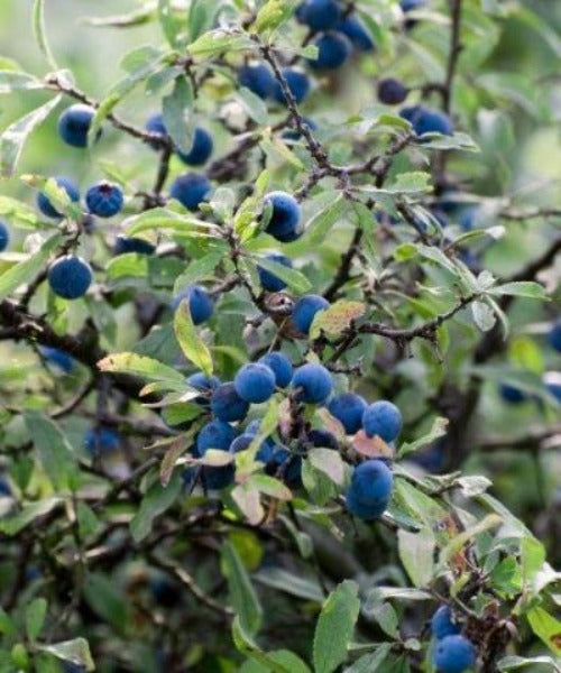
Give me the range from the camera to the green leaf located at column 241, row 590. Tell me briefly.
Estimated at 24.8 inches.
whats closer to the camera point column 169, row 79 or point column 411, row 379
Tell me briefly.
point column 169, row 79
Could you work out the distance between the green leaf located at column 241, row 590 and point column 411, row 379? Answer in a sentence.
It's about 4.6 inches.
